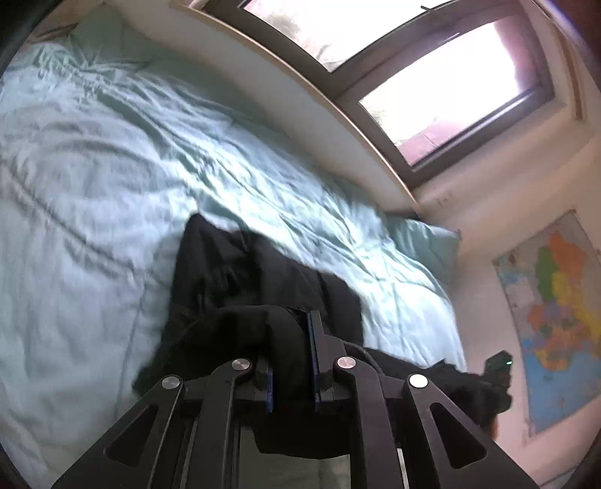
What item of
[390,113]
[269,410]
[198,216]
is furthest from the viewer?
[390,113]

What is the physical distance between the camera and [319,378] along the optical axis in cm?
7.1

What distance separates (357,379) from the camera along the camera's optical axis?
0.068m

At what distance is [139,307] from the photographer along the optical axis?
0.825 ft

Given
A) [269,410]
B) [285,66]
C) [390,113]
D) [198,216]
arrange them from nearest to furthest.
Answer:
[269,410]
[198,216]
[285,66]
[390,113]

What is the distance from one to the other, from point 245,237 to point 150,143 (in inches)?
10.72

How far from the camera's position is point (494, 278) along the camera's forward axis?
778 millimetres

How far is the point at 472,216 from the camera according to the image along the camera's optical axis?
837mm

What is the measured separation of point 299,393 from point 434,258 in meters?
0.992

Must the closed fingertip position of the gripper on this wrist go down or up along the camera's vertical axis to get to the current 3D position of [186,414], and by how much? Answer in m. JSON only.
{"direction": "down", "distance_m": 0.018}

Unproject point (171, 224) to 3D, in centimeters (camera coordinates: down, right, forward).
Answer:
(-5.2, -20.3, 34.1)

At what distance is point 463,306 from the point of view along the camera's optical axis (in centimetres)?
86.6

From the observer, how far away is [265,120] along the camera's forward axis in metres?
0.654

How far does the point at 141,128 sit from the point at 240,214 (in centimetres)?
28.8

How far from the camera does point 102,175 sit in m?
0.259

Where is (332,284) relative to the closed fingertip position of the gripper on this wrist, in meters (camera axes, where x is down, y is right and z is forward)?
(0.021, 0.075, 0.335)

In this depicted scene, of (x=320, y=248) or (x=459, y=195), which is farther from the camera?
(x=459, y=195)

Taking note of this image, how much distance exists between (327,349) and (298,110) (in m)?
0.758

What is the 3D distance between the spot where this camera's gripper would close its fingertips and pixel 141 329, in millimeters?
234

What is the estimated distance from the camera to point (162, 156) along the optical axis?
0.360 meters

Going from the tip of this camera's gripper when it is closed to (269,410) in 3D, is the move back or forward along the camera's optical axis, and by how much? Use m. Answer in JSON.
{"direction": "back", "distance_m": 0.066}

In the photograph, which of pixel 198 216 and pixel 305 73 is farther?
pixel 305 73

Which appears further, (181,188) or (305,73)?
(305,73)

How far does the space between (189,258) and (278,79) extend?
23.80 inches

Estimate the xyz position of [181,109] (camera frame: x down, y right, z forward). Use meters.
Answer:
(-0.356, -0.275, 0.430)

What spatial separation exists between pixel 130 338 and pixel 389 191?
3.251 ft

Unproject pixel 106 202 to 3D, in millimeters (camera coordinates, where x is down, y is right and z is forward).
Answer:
(-81, -284, 256)
